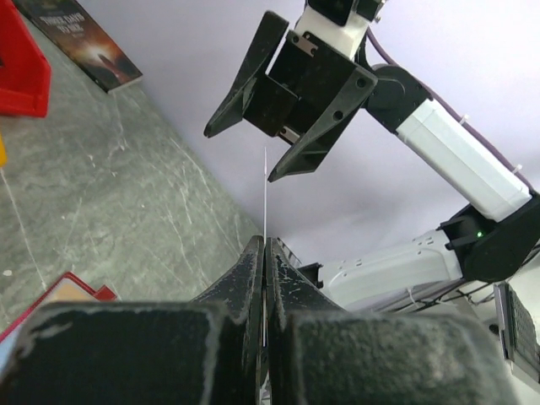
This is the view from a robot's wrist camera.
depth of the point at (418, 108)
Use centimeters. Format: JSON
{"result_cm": 36.0}

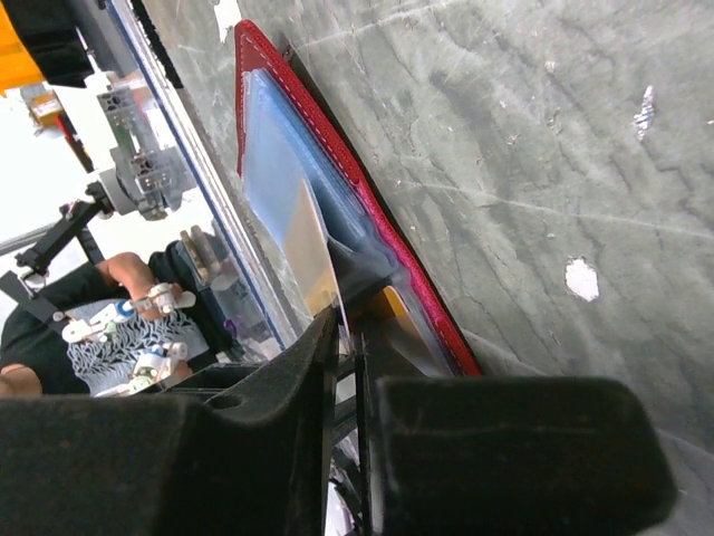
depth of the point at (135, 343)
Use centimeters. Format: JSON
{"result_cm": 109.2}

